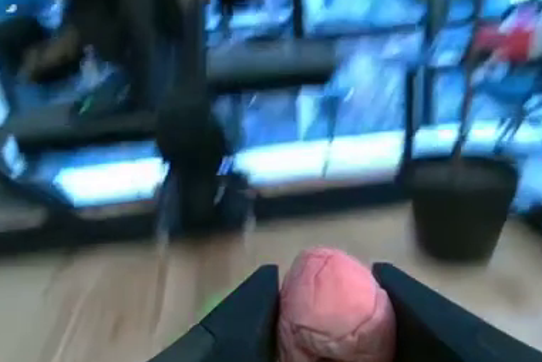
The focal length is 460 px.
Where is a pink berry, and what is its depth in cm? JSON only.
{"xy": [325, 325], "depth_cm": 7.9}
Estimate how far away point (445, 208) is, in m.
0.44
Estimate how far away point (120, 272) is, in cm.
52.1
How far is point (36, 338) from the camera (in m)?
0.42
